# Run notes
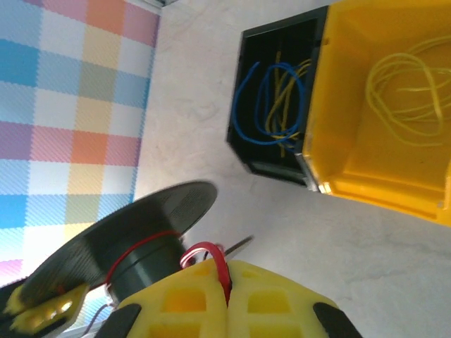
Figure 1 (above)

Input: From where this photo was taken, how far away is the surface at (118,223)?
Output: 21.3 centimeters
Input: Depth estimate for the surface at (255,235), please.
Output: 42.0 centimeters
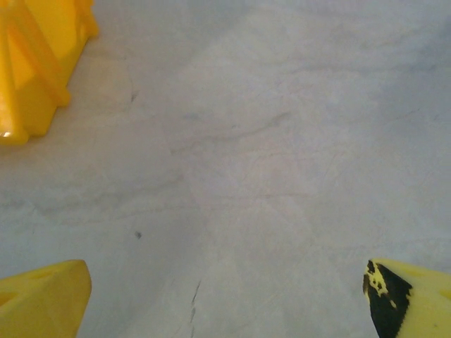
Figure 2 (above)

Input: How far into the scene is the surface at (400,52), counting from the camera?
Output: 25.2 centimeters
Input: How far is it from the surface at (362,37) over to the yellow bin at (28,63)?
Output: 27.9 centimeters
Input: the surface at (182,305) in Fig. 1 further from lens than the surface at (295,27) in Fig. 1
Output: no
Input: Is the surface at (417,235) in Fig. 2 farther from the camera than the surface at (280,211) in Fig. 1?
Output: no
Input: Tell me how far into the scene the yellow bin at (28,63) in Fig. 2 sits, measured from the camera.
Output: 17.5 centimeters
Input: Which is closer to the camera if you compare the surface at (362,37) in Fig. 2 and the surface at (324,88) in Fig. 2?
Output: the surface at (324,88) in Fig. 2
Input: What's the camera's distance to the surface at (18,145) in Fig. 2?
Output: 19.6 centimeters
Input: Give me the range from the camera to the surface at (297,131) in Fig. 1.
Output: 33.4 centimeters
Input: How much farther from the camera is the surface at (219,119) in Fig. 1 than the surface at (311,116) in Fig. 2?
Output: 29.3 centimeters
